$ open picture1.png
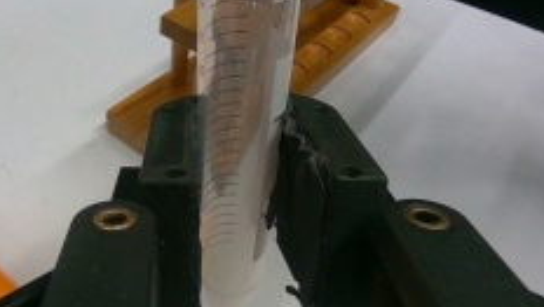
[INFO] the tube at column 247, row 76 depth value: 2.9 in.
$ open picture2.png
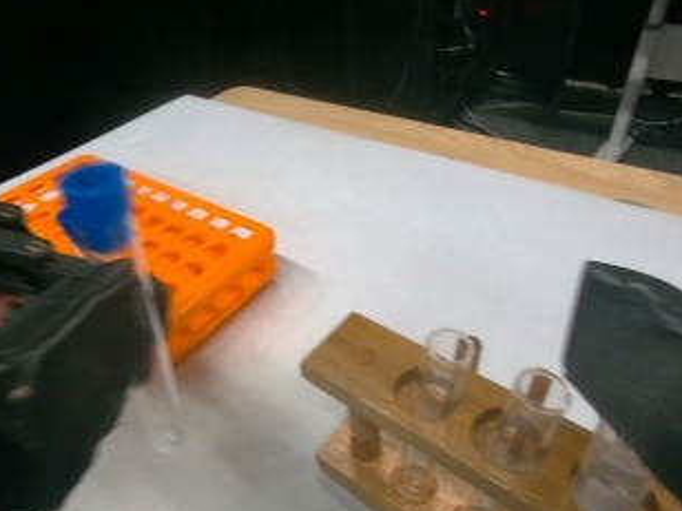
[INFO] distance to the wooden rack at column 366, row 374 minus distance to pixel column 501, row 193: -9.3 in.
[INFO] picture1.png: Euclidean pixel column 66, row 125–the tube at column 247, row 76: 8.5 in.
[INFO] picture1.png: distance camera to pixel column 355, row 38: 14.1 in.
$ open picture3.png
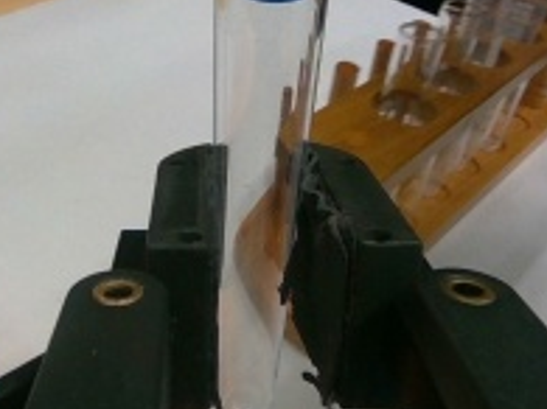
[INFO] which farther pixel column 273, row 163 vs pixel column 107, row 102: Pixel column 107, row 102.
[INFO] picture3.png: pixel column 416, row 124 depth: 8.2 in.
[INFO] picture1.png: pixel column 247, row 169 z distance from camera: 3.4 in.
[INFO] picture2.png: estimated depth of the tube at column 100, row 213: 4.3 in.
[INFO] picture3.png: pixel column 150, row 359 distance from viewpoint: 2.4 in.
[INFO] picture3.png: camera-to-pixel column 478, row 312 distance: 2.8 in.
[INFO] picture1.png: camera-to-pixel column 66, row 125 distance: 10.3 in.
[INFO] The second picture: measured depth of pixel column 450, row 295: 12.9 in.
